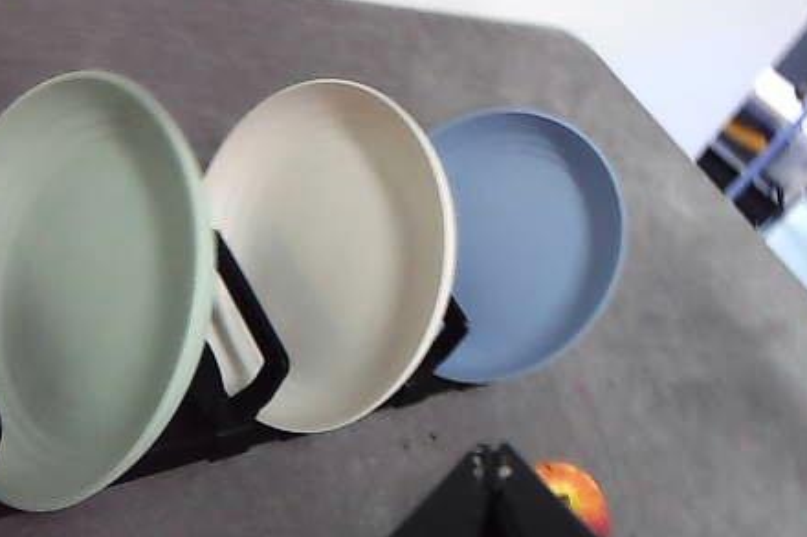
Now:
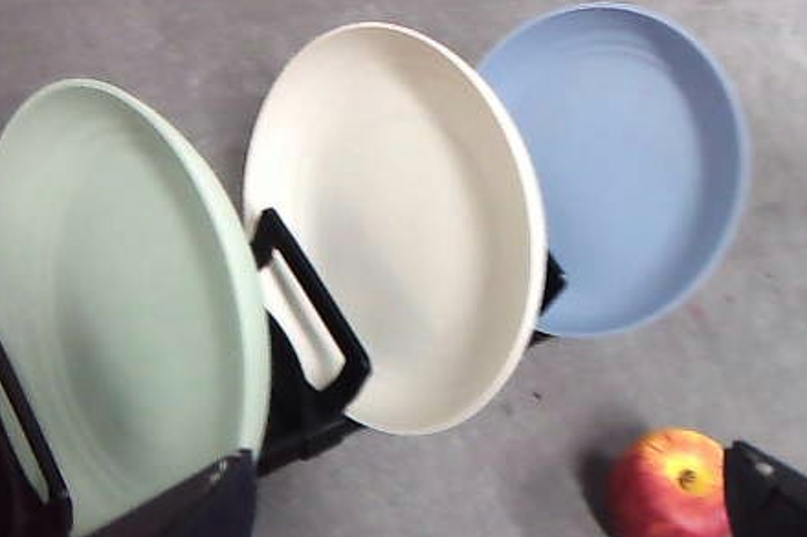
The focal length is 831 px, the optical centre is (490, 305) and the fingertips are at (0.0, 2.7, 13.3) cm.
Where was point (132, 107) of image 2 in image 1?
[130, 93]
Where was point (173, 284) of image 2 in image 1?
[129, 264]
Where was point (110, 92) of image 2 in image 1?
[110, 81]
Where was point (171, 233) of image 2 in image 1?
[136, 217]
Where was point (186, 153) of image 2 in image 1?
[169, 129]
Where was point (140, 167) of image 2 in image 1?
[118, 157]
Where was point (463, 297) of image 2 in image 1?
[378, 309]
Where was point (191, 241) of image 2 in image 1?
[155, 223]
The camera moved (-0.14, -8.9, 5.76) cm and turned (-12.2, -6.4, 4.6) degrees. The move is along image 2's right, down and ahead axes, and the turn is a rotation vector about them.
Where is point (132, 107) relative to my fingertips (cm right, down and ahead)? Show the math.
Same point in image 1: (130, 93)
Lens distortion: small
With the camera's turn undone = (130, 93) rotated by (12.2, 6.4, -4.6) degrees = (190, -67)
Disparity in y = -67 - 107 = -174 px
Pixels from centre = -67 - 305 = -372 px
Depth = (focal length * move down - pixels from centre * move ahead) / disparity = (831 * (-8.9) - (-372) * 5.76) / (-174) = (-7395.9 - (-2142.72)) / (-174) = -5253.18 / (-174) = 30.2 cm
Right of the camera = (x - centre x) * depth / focal length = (132 - 490) * 30.2 / 831 = -13.0 cm
Down from the camera = (y - centre y) * depth / focal length = (107 - 305) * 30.2 / 831 = -7.2 cm
Offset = (right, down, depth) - fingertips = (-13.0, -7.2, 30.2) - (0.0, 2.7, 13.3) = (-13.0, -9.9, 16.9) cm
Would closing now pinch that exact spot? no
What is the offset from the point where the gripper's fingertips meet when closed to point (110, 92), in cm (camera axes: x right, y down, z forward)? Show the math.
Same point in image 1: (110, 81)
Lens distortion: small
With the camera's turn undone = (110, 81) rotated by (12.2, 6.4, -4.6) degrees = (168, -78)
Disparity in y = -78 - 92 = -170 px
Pixels from centre = -78 - 305 = -383 px
Depth = (focal length * move down - pixels from centre * move ahead) / disparity = (831 * (-8.9) - (-383) * 5.76) / (-170) = (-7395.9 - (-2206.08)) / (-170) = -5189.82 / (-170) = 30.5 cm
Right of the camera = (x - centre x) * depth / focal length = (110 - 490) * 30.5 / 831 = -13.9 cm
Down from the camera = (y - centre y) * depth / focal length = (92 - 305) * 30.5 / 831 = -7.8 cm
Offset = (right, down, depth) - fingertips = (-13.9, -7.8, 30.5) - (0.0, 2.7, 13.3) = (-13.9, -10.5, 17.2) cm
Would closing now pinch that exact spot? no
